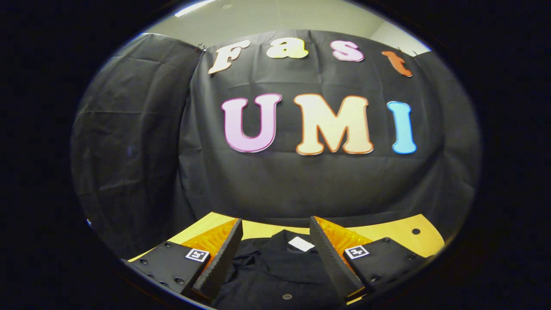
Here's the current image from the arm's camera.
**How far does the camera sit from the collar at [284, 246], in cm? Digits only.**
38.3

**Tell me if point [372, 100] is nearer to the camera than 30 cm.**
No

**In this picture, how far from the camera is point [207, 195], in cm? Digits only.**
68.9

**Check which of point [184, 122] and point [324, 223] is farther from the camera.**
point [184, 122]

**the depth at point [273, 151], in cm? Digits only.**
59.7

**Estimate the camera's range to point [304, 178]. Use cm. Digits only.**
58.9

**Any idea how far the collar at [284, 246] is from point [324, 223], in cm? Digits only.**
34.0

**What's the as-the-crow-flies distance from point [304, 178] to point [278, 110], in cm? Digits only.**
35.3

